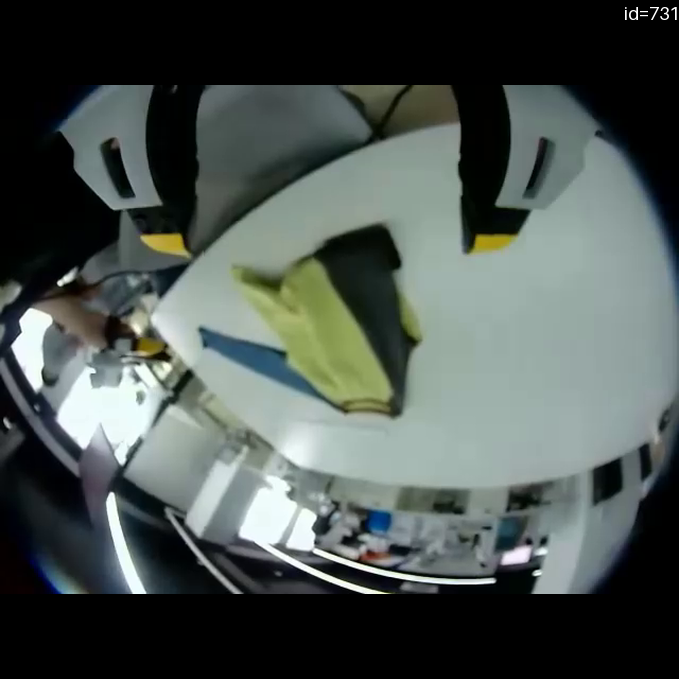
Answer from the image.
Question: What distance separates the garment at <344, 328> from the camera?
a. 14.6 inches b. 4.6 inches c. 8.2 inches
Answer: a. 14.6 inches

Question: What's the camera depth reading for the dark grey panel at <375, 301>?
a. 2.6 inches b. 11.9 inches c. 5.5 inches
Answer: b. 11.9 inches

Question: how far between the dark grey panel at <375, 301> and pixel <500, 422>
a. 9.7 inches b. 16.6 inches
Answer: b. 16.6 inches

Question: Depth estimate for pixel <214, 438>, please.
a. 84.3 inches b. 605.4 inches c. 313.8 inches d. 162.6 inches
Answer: d. 162.6 inches

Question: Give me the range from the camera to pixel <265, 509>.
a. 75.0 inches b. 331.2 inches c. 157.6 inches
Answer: c. 157.6 inches

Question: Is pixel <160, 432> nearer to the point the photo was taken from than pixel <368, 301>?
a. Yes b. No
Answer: b. No

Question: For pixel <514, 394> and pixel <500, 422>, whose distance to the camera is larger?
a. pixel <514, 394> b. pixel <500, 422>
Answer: b. pixel <500, 422>

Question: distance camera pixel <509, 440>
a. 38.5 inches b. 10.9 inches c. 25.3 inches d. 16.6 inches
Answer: d. 16.6 inches

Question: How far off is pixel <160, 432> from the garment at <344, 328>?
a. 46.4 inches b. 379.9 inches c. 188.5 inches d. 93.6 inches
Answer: c. 188.5 inches

